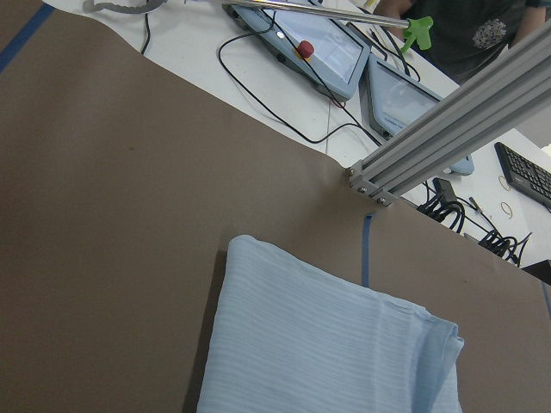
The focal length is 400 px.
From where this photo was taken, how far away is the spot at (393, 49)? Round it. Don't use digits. forty inches
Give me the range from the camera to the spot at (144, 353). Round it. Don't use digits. eleven inches
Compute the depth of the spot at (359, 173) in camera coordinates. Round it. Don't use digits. nineteen inches
